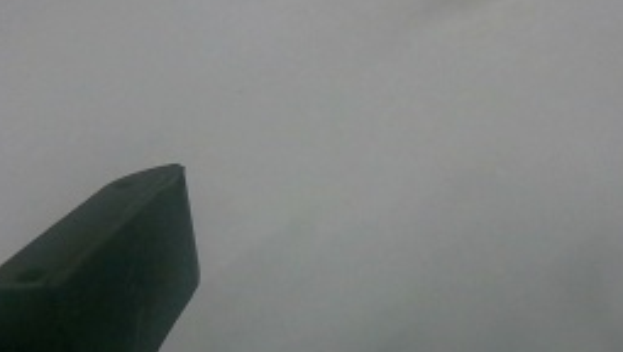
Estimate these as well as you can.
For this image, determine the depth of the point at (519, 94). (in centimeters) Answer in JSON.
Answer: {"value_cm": 17.2}
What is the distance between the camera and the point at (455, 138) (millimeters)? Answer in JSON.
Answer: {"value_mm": 164}
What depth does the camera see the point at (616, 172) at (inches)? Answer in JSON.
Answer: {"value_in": 5.6}
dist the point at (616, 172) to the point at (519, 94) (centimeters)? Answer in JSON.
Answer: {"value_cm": 4.3}
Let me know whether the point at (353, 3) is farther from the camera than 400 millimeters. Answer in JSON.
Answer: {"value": false}
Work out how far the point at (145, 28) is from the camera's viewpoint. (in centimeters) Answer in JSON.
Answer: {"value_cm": 24.1}
